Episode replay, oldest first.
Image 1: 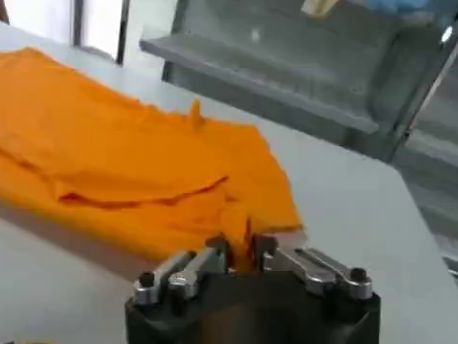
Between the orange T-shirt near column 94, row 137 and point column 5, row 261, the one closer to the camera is point column 5, row 261.
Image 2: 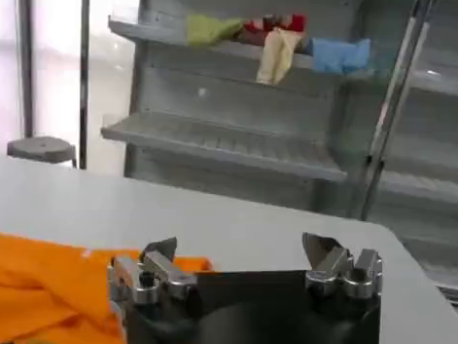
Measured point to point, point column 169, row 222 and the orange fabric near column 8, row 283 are 22.5 cm apart.
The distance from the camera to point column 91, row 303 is 32.0 cm.
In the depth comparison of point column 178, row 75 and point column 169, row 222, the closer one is point column 169, row 222.
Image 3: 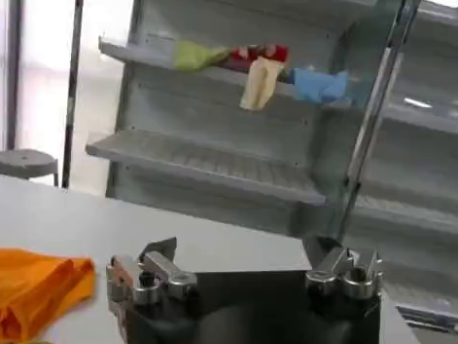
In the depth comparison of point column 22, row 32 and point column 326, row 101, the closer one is point column 326, row 101.
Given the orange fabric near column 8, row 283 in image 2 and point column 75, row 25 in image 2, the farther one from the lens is point column 75, row 25 in image 2.
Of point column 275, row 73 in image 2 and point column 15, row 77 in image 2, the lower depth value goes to point column 275, row 73 in image 2.
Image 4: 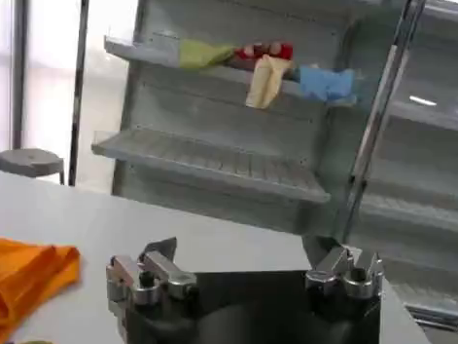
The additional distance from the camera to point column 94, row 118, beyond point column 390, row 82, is 45.0 cm.
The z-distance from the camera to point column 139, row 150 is 124.0 cm.
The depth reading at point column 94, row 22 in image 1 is 182.5 cm.
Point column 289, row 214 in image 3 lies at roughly 156.4 cm from the camera.
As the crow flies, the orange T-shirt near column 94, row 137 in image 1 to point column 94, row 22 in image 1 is 175.3 cm.
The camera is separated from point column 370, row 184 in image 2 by 104.0 cm.
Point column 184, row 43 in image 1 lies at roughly 131.8 cm from the camera.
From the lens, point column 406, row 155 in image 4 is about 144.8 cm away.
